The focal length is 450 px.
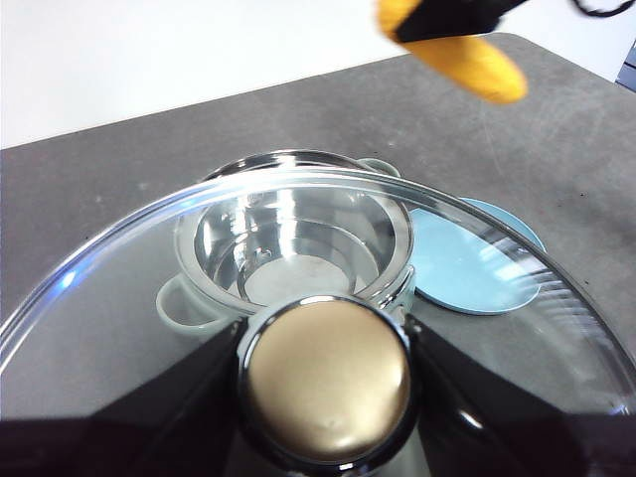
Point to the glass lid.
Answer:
(119, 288)

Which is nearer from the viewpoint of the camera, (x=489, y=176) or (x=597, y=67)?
(x=489, y=176)

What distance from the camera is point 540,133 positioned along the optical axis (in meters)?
0.810

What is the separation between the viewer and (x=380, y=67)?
3.203 feet

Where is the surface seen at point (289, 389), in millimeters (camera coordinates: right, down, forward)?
(-8, 32, 96)

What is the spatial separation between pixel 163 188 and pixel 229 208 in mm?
514

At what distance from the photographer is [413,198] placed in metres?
0.196

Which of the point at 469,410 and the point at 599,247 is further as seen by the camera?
the point at 599,247

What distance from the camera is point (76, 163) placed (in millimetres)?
721

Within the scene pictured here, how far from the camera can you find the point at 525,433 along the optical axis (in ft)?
0.216

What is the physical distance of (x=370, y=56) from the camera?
98.9 cm

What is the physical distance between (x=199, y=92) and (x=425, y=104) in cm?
43.0

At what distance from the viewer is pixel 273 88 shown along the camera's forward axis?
900 millimetres

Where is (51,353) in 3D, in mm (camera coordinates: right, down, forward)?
(-286, 119, 474)

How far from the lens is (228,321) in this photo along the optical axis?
1.147ft

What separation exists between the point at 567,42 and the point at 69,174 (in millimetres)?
1323

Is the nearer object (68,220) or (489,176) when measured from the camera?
(68,220)

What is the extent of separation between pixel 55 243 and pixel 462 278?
53.3 centimetres
